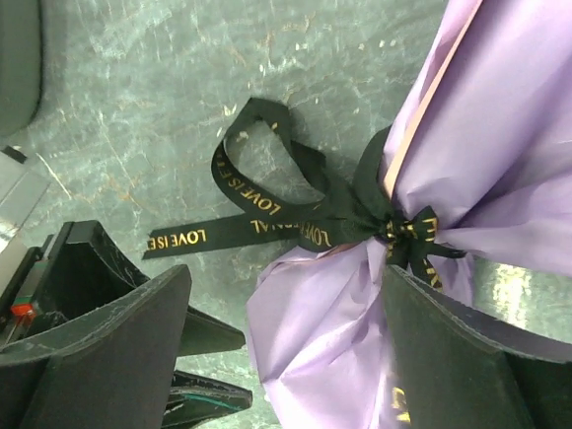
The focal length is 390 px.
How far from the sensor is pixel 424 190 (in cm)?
16.1

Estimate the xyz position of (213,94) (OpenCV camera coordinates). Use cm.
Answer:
(-5.8, -9.6, 31.0)

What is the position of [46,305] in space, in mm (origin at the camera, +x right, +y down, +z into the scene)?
(-104, 39, 166)

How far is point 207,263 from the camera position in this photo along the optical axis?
0.317 metres

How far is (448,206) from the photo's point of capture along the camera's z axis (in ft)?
0.534

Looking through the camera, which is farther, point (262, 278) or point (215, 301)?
point (215, 301)

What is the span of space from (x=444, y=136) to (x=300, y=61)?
0.158 m

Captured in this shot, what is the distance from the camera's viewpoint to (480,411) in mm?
73

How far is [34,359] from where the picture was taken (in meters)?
0.062

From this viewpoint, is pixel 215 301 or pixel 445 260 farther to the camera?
pixel 215 301

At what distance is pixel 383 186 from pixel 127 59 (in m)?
0.287

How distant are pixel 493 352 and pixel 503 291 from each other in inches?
7.02

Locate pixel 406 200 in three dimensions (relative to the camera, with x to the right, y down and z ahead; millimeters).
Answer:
(53, -6, 168)

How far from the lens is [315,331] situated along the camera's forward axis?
20.4 centimetres

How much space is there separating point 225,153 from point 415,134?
0.180 metres

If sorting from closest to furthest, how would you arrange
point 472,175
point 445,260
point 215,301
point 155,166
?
1. point 472,175
2. point 445,260
3. point 215,301
4. point 155,166

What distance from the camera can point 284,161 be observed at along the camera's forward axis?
0.283 m

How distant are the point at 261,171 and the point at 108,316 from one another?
0.678ft

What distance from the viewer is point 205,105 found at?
313 millimetres

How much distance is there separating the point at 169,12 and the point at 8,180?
242mm

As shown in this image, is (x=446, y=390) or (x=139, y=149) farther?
(x=139, y=149)

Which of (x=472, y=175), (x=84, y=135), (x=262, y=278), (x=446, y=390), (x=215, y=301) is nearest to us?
(x=446, y=390)

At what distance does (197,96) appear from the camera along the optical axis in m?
0.317
